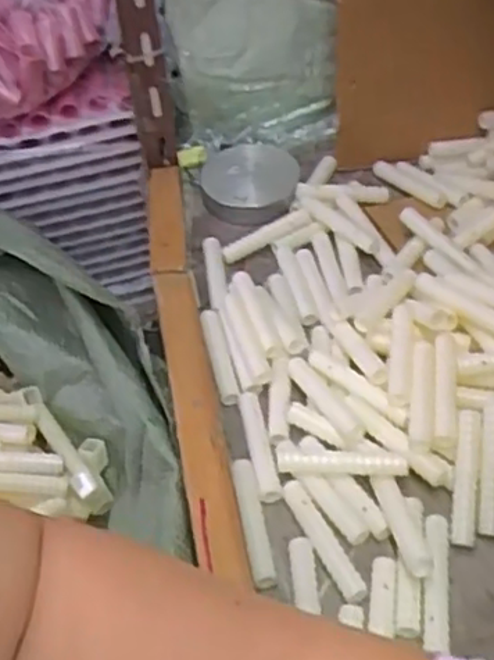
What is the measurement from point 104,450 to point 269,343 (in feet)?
0.595

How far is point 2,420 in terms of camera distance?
62.9cm

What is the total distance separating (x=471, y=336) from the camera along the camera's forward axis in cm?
54.9

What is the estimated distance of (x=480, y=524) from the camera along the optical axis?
470mm

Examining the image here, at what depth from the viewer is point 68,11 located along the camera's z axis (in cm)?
71.1

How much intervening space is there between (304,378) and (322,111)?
0.341m

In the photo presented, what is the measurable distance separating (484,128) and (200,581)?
0.495m

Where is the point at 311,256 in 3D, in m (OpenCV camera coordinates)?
(0.053, -0.060, 0.643)

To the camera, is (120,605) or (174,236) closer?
(120,605)

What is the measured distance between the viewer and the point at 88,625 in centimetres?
33.4

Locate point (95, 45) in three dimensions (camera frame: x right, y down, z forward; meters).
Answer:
(-0.142, -0.267, 0.730)

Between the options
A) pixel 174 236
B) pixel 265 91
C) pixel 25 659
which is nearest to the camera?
pixel 25 659

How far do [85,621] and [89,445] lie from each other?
327 millimetres

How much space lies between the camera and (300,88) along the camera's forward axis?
2.470 feet

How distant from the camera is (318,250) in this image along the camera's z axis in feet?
2.127

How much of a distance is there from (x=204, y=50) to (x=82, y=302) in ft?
0.904

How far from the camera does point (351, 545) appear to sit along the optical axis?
1.559ft

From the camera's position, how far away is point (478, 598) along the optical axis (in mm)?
450

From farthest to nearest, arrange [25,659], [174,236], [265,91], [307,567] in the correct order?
[265,91] → [174,236] → [307,567] → [25,659]

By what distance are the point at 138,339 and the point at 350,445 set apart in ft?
0.566

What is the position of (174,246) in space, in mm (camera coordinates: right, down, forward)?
(-59, -68, 637)

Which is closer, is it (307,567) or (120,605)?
(120,605)

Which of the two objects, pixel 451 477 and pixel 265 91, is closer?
pixel 451 477
